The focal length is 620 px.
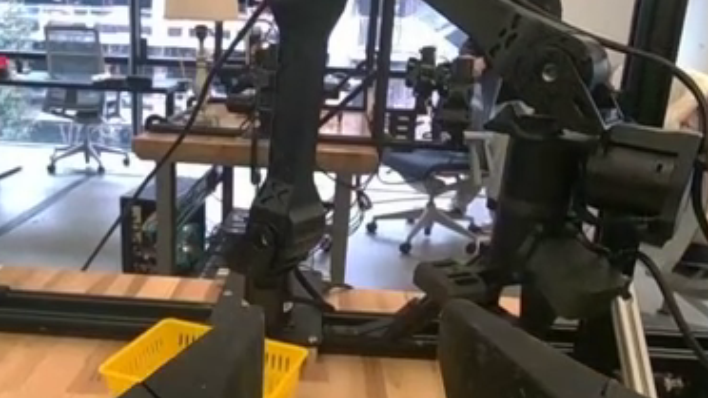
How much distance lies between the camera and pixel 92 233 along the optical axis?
11.164ft

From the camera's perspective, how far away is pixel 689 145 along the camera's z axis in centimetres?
44.3

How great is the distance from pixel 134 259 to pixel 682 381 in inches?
84.06

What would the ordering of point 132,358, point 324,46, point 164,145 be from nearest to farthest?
point 132,358
point 324,46
point 164,145

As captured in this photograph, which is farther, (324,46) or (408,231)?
(408,231)

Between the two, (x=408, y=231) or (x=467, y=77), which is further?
(x=408, y=231)

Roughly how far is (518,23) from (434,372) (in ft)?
1.18

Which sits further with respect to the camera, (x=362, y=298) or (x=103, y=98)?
(x=103, y=98)

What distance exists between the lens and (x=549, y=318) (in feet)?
1.82

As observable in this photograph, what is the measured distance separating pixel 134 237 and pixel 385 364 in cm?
199.7

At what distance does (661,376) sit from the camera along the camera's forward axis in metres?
0.69

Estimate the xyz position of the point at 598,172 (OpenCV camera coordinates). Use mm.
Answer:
(175, -19, 459)

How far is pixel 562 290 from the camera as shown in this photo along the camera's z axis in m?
0.48

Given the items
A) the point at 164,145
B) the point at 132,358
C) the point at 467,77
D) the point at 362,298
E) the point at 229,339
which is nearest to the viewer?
the point at 229,339

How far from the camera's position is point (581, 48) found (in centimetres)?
45.6

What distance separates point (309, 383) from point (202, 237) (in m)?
2.14

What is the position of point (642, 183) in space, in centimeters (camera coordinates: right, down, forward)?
(19.9, -1.0, 44.6)

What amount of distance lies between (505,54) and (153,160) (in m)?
1.63

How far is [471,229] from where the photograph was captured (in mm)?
3614

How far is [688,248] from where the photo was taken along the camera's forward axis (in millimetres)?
2130

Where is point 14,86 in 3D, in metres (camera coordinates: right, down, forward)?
(-2.456, -0.811, 4.270)

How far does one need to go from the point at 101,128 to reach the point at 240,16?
295.5 centimetres

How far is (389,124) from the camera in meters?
2.35
